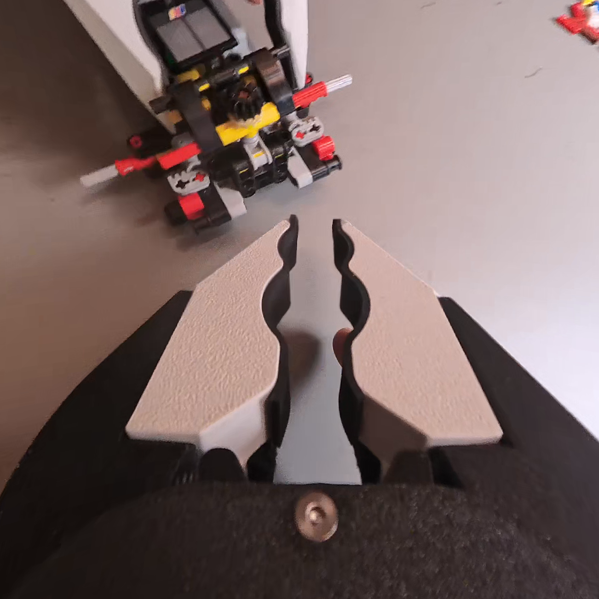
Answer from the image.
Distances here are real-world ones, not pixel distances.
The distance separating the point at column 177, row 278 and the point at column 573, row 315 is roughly 7.4 inches.
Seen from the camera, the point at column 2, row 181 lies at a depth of 6.7 inches.
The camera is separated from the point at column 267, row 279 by 4.0 inches.
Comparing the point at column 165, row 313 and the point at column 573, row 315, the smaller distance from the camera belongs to the point at column 165, row 313.
